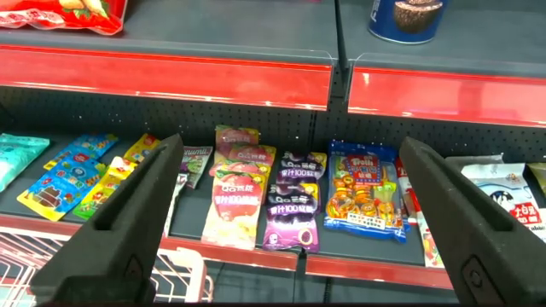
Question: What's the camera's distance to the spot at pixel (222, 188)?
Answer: 0.602 metres

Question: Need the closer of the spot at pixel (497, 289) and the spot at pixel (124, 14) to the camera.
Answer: the spot at pixel (497, 289)

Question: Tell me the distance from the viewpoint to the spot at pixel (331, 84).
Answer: 0.244 metres

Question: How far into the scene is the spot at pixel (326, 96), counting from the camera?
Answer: 0.245 metres

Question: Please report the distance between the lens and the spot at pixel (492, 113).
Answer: 0.230 metres

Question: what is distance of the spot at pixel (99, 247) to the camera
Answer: 0.071 metres

